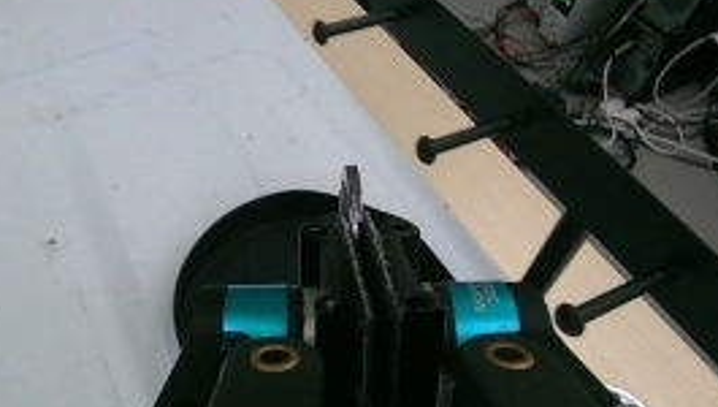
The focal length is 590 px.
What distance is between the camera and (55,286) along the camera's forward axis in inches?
13.33

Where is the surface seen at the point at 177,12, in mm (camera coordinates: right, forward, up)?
(-161, 515, 169)

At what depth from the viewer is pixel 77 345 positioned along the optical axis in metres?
0.318

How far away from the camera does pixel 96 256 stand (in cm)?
35.5

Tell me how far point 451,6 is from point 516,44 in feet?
0.800

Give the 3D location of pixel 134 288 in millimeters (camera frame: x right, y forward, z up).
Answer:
(-138, 345, -52)

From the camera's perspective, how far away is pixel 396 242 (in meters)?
0.099

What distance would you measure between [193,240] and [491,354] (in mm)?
326

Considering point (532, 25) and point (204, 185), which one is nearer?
point (204, 185)

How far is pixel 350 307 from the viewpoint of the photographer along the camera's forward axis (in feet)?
0.267

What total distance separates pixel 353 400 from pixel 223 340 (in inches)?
0.81

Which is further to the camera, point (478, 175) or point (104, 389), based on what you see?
point (478, 175)

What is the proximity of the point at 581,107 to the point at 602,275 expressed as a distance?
1209 millimetres

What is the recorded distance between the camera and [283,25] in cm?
52.0

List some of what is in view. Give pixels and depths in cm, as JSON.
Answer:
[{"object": "tray", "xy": [261, 221], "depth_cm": 37.5}, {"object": "bar", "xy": [535, 145], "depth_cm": 20.4}]

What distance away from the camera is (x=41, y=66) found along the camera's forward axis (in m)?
0.454

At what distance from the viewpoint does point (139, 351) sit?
0.322m

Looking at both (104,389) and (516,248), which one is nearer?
(104,389)
